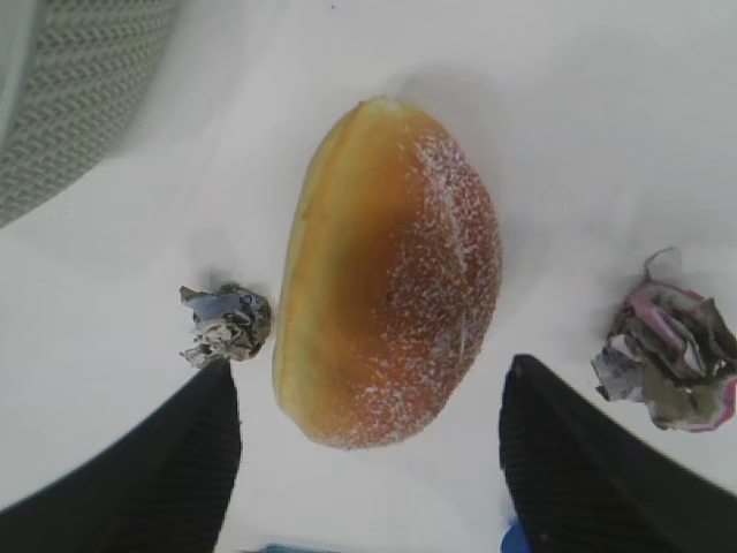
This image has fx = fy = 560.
Fingertips: closer than 60 mm to the bread located at (389, 271)? yes
